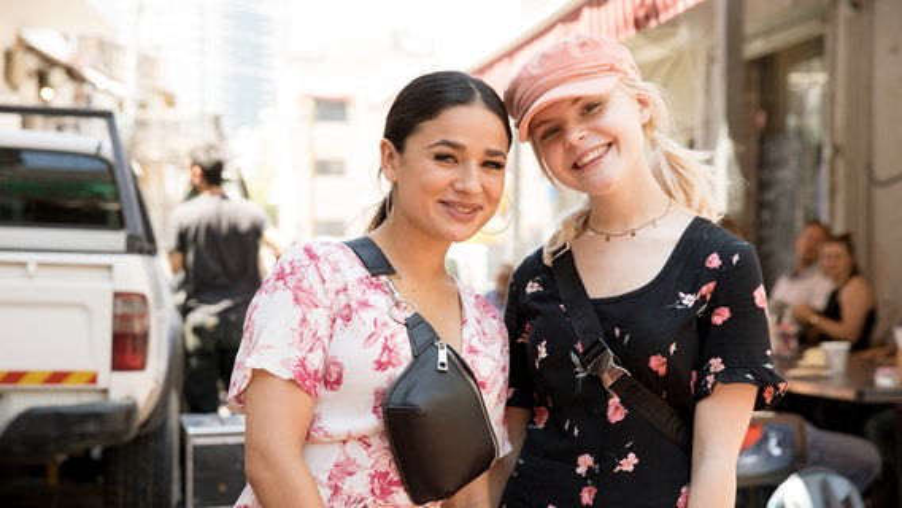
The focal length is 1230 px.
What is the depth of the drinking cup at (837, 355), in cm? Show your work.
Edge pixels: (835, 340), (835, 374)
Real size ≈ 16.8 cm
Apparent size = 374 − 340 = 34 px
Depth = focal length × real size ÷ apparent size = 1230 × 16.8 ÷ 34 = 607.8 cm
